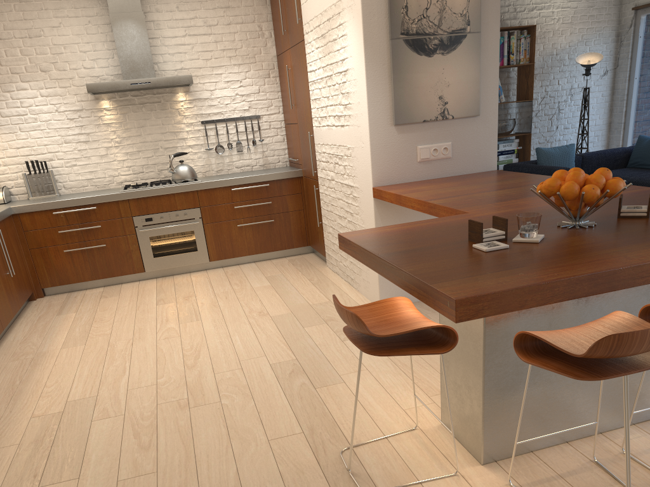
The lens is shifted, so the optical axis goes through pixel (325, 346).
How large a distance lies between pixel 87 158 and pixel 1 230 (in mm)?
1374

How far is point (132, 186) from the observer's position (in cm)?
575

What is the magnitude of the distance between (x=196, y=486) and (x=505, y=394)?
1.37m

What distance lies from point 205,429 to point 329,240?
297 centimetres

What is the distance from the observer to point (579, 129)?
7.91 metres

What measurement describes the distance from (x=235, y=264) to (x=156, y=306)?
1.35 metres

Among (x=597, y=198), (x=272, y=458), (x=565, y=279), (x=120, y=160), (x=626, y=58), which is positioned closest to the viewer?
(x=565, y=279)

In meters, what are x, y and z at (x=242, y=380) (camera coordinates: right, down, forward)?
(-0.50, 0.21, 3.34)

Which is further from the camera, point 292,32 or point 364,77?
point 292,32

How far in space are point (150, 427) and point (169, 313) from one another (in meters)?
1.96

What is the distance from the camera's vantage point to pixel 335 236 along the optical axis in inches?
201

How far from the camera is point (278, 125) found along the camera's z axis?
6.21 meters

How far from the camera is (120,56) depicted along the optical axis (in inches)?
209

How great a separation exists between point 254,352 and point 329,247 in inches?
79.6

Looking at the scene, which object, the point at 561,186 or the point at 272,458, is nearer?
the point at 561,186

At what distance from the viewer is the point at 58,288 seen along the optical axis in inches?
223

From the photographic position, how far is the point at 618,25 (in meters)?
7.52

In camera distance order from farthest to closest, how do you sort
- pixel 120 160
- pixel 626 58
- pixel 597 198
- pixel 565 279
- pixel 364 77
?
pixel 626 58 > pixel 120 160 > pixel 364 77 > pixel 597 198 > pixel 565 279

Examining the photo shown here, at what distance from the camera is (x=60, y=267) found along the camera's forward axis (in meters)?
5.54

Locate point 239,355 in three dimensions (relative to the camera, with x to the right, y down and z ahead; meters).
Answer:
(-0.57, 0.06, 3.71)

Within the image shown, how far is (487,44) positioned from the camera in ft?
12.5

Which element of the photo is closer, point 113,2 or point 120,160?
point 113,2

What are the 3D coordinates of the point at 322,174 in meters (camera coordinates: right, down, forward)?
(-0.03, -1.60, 5.14)
